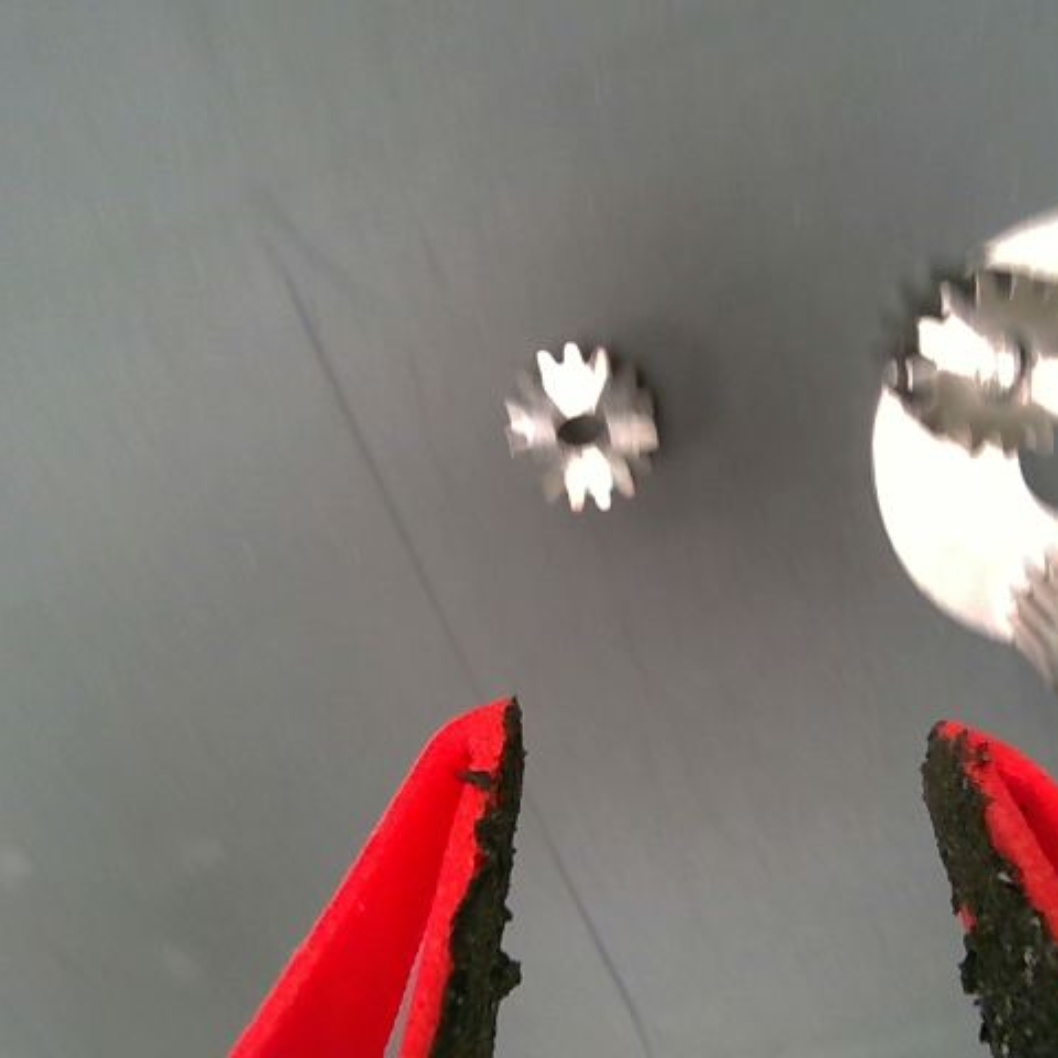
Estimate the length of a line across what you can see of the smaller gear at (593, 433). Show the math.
Real span: about 4.4 cm
Endpoints: (518, 392), (650, 464)
Span in the image = sqrt((650 - 518)^2 + (464 - 392)^2) = 150 px
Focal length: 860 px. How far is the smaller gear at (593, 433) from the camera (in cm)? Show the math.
Distance from the camera = focal length * real span / span in the image = 860 * 4.4 / 150 = 25.2 cm
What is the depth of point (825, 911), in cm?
34.9
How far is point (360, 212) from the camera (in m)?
0.249
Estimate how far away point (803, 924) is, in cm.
35.1
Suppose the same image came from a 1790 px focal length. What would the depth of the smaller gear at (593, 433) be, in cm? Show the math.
Distance from the camera = focal length * real span / span in the image = 1790 * 4.4 / 150 = 52.5 cm
